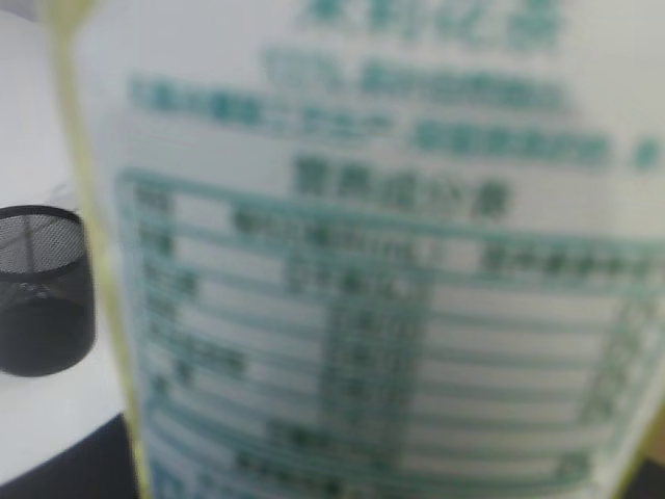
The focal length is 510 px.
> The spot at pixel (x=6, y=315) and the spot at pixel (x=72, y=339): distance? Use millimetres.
49 mm.
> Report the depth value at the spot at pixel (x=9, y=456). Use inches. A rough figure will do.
13 in.
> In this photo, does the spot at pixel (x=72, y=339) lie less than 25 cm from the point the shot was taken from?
Nope.
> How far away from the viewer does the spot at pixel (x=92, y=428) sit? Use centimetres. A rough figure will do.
36 cm.
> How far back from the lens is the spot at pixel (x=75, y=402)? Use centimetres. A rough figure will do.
38 cm.
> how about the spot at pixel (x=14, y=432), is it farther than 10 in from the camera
Yep.
